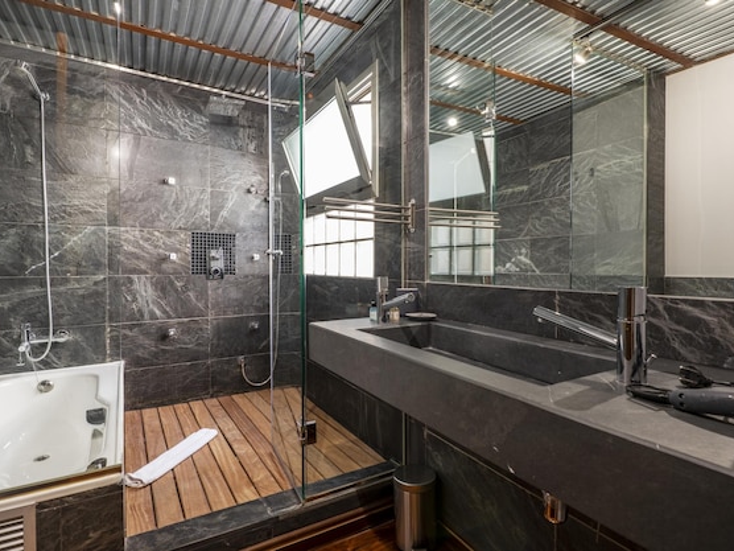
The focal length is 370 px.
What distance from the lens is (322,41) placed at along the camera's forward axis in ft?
6.41

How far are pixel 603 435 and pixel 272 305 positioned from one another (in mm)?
2334

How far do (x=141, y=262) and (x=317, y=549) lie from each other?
2530 mm

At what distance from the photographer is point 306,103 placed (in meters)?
1.77

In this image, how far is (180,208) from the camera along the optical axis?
3.13m

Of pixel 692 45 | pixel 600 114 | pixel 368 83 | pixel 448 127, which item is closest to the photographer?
pixel 692 45

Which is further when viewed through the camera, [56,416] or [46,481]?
[56,416]

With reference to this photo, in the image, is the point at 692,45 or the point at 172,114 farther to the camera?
the point at 172,114

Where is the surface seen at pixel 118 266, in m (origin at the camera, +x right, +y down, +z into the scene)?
(-1.94, -0.07, 2.87)

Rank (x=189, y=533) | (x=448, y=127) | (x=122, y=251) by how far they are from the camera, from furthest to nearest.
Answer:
(x=122, y=251)
(x=448, y=127)
(x=189, y=533)

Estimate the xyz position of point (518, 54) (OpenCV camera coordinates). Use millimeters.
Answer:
(624, -909, 1500)

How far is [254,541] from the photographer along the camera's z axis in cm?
148

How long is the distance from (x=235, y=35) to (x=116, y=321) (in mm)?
2258

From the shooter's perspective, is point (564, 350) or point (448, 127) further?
point (448, 127)

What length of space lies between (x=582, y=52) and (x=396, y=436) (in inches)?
73.6

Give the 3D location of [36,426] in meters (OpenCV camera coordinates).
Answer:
(-1.91, 0.87, 2.13)

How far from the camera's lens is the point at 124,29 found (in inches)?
92.3

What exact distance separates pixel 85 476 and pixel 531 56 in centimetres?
233

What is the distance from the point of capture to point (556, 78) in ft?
4.42

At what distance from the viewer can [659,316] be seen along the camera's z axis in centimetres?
97

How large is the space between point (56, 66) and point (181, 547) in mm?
2923

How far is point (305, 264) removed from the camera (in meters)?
1.74

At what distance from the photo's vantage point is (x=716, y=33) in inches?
35.8
